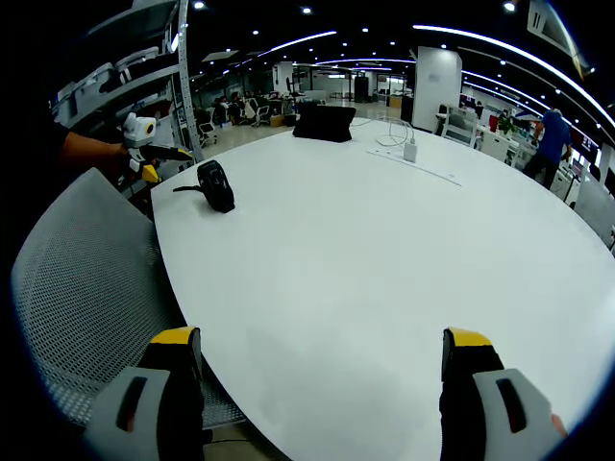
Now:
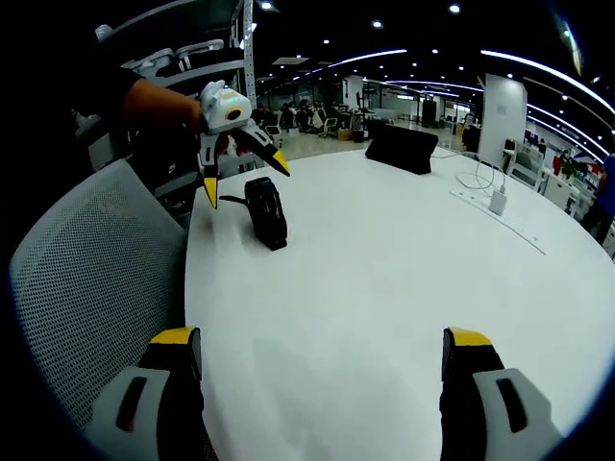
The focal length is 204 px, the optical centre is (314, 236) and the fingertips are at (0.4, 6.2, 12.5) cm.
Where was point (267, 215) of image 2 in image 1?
[217, 187]
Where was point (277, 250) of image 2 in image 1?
[228, 212]
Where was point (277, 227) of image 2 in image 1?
[225, 195]
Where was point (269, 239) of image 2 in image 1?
[221, 205]
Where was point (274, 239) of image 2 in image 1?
[225, 204]
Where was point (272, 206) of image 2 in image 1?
[220, 179]
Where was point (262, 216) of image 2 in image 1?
[214, 190]
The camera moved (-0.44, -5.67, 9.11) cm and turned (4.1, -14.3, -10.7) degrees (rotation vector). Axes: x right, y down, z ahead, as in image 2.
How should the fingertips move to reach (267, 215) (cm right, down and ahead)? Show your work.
Match in image 1: (217, 187)
Lens distortion: too large to triangulate
Depth by eye ≈ 27.6 cm
Right of the camera = (x − centre x) × depth / focal length = (267 − 314) × 27.6 / 204 = -6.4 cm
Down from the camera = (y − centre y) × depth / focal length = (215 − 236) × 27.6 / 204 = -2.8 cm
From the fingertips = (right, down, depth) − fingertips = (-6.4, -2.8, 27.6) − (0.4, 6.2, 12.5) = (-6.8, -9.0, 15.1) cm
Would closing now pinch that exact spot? no
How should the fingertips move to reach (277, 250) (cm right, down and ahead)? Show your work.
Match in image 1: (228, 212)
Lens distortion: too large to triangulate
Depth by eye ≈ 29.0 cm
Right of the camera = (x − centre x) × depth / focal length = (277 − 314) × 29.0 / 204 = -5.3 cm
Down from the camera = (y − centre y) × depth / focal length = (250 − 236) × 29.0 / 204 = 2.0 cm
From the fingertips = (right, down, depth) − fingertips = (-5.3, 2.0, 29.0) − (0.4, 6.2, 12.5) = (-5.7, -4.2, 16.5) cm
Would closing now pinch that exact spot? no
